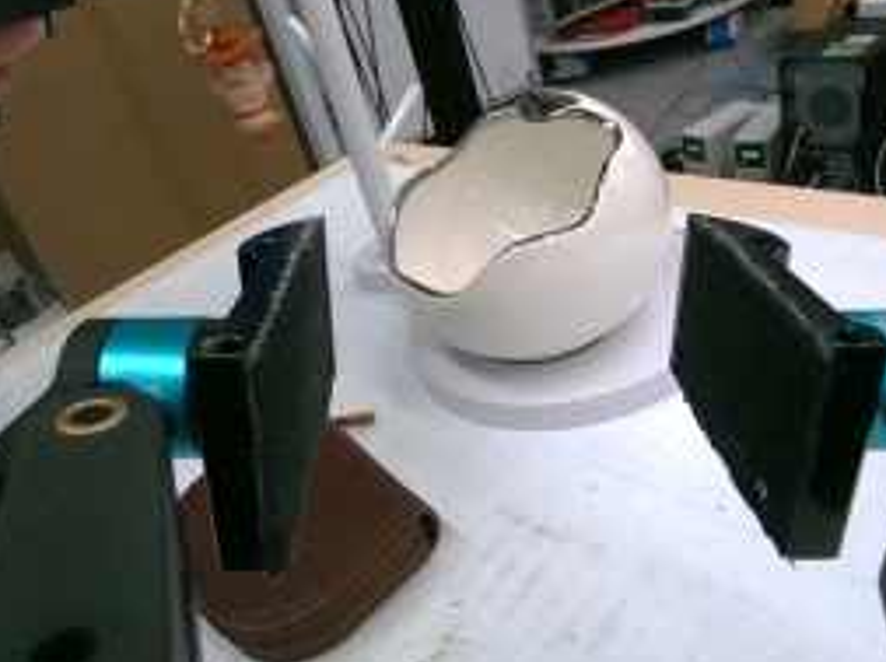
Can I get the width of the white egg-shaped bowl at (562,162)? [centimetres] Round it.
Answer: 12
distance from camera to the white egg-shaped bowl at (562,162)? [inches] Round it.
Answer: 15
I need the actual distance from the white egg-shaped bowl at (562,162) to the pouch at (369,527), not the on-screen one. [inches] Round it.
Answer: 8
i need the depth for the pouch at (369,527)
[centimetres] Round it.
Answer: 29
